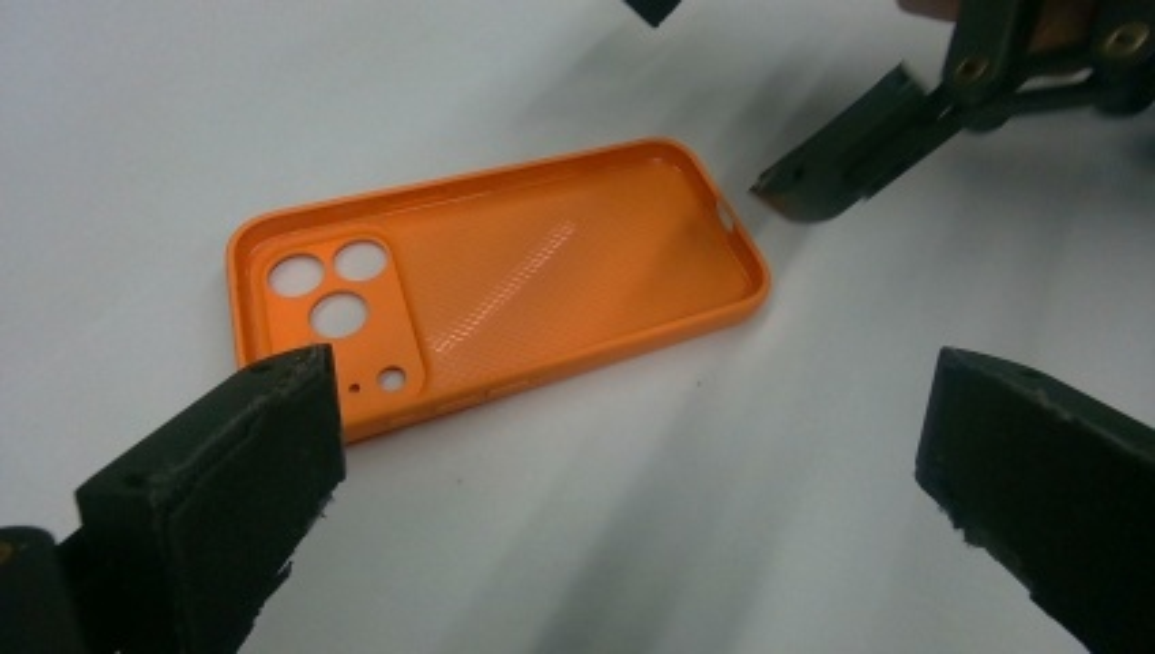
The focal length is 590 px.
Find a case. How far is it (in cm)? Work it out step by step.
Location: (505, 279)
Endpoints: (236, 345), (746, 231)
Size in pixels = √((746 - 236)² + (345 - 231)²) = 523 px
True size ≈ 15.9 cm
Depth = focal length × true size / size in pixels = 590 × 15.9 / 523 = 17.9 cm
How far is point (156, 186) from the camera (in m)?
0.197
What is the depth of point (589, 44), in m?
0.252
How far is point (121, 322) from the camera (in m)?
0.170
